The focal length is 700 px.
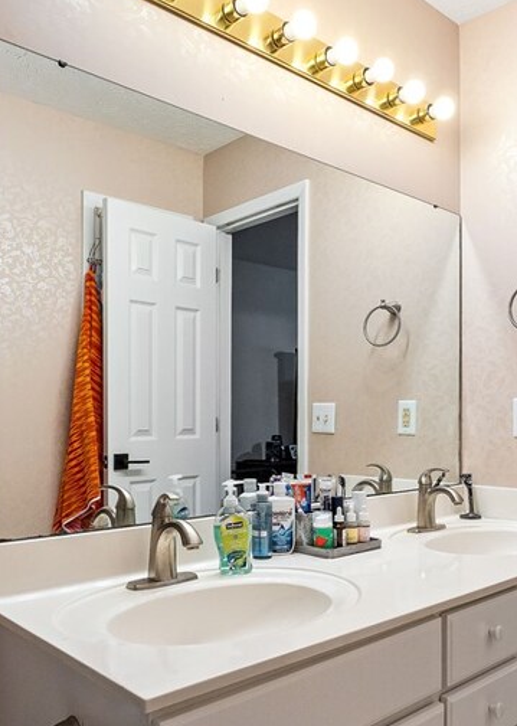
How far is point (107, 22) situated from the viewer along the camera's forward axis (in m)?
1.43

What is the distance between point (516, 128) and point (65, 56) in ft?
4.47

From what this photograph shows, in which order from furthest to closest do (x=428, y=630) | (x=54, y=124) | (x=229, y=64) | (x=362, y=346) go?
(x=362, y=346) > (x=229, y=64) > (x=54, y=124) > (x=428, y=630)

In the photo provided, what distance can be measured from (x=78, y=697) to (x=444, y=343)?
157cm

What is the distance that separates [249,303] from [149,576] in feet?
2.28

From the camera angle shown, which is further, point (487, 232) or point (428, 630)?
point (487, 232)

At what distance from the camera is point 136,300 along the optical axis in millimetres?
1443

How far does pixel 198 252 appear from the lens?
156 centimetres

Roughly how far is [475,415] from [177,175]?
3.95 feet

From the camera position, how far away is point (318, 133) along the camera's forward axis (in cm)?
185

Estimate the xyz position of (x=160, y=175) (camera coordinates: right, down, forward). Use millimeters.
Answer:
(-202, -386, 1504)

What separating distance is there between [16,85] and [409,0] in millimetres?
1326

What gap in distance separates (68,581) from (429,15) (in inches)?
76.0

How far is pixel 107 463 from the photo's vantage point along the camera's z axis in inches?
53.8

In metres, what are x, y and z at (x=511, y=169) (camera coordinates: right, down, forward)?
(0.76, -0.57, 2.12)

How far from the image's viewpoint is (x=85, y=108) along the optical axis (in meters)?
1.39

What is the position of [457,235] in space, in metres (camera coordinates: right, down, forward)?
(0.64, -0.40, 2.24)

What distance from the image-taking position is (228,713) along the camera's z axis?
849mm

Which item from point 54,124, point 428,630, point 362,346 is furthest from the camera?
point 362,346

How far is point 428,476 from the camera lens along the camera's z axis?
1.95 meters

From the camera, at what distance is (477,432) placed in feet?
7.06

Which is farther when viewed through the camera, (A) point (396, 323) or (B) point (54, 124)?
(A) point (396, 323)
